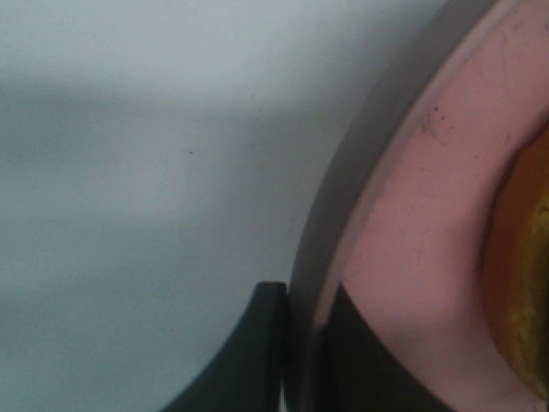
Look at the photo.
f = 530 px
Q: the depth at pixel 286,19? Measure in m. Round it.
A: Somewhere near 0.19 m.
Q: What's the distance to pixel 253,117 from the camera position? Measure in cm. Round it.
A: 20 cm, roughly.
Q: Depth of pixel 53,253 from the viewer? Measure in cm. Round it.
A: Depth: 19 cm.
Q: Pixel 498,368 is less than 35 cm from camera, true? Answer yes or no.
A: Yes.
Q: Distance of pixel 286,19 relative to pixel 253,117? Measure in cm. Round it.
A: Somewhere around 4 cm.
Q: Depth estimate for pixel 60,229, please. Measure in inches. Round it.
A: The depth is 7 in.
